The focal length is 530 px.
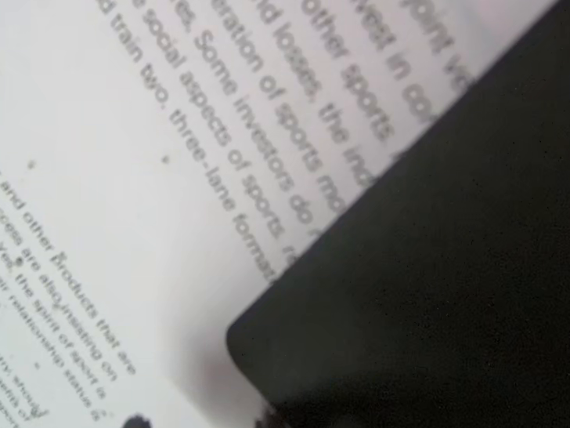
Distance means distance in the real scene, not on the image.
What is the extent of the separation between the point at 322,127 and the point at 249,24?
0.016 m

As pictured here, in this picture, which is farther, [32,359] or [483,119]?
[32,359]

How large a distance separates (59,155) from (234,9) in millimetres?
43

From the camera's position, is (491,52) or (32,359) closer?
(491,52)

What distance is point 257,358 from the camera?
9.1 cm

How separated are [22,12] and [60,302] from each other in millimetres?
57

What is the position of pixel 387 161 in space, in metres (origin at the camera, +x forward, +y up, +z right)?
(0.069, 0.007, 0.012)

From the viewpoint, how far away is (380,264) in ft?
0.245

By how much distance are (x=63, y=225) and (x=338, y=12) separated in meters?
0.065

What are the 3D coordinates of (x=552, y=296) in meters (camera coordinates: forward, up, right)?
(0.068, -0.008, 0.030)

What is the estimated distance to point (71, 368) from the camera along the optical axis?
0.116 meters

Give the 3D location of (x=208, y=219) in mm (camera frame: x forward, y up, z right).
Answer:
(83, -1, -13)

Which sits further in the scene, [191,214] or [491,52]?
[191,214]

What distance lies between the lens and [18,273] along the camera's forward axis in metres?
0.109

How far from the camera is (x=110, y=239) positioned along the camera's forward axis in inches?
3.68

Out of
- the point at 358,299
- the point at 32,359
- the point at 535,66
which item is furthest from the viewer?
the point at 32,359

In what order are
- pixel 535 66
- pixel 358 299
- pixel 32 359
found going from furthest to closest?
1. pixel 32 359
2. pixel 358 299
3. pixel 535 66

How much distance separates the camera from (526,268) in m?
0.068

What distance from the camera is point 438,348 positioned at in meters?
0.077

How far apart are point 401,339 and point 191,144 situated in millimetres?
39

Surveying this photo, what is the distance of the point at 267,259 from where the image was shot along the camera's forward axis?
0.083m

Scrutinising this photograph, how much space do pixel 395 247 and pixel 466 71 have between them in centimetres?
2.3

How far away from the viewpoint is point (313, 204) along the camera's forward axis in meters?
0.076
